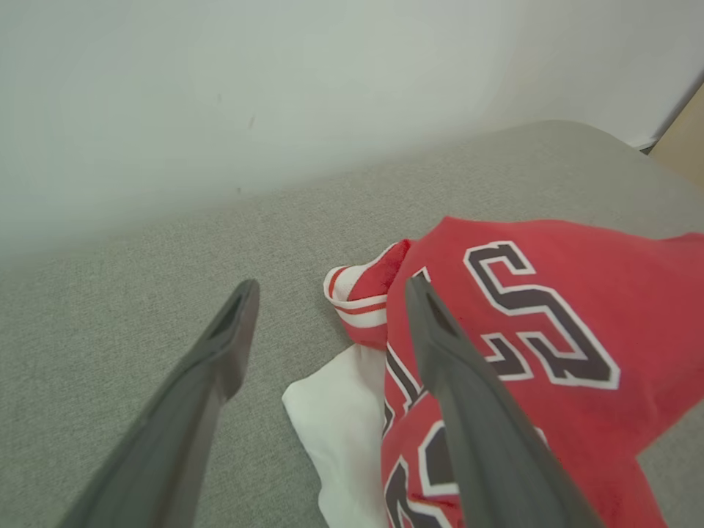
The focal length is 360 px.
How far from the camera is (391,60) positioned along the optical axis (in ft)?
1.606

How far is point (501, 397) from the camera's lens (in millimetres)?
70

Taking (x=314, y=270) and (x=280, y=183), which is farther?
(x=280, y=183)

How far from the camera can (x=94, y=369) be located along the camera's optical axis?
0.197 m

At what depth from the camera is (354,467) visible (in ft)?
0.588

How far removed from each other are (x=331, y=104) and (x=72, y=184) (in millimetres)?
328

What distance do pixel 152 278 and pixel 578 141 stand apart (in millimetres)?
514

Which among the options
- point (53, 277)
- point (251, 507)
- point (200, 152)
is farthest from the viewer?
point (200, 152)

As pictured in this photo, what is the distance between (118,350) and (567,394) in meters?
0.233

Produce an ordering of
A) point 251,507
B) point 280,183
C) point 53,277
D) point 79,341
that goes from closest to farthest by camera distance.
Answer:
point 251,507 → point 79,341 → point 53,277 → point 280,183

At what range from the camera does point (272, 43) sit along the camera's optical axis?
39.8 centimetres

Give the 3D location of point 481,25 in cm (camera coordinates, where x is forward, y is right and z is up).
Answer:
(52.6, 18.5, 34.1)

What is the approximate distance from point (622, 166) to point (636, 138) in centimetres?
75.5

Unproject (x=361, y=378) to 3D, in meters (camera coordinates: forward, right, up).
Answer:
(0.212, 0.006, -0.069)

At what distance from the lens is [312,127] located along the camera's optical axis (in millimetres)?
491

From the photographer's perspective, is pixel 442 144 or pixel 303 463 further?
pixel 442 144

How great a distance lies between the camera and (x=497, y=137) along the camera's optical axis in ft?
1.525

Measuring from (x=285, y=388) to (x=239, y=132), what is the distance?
0.350 meters

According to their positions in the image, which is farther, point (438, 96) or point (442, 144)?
point (442, 144)

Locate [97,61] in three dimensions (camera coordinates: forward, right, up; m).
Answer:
(0.322, -0.240, 0.192)

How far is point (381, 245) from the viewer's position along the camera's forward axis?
0.295m

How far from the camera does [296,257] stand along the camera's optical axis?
0.278 metres

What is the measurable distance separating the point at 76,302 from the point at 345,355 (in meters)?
0.189
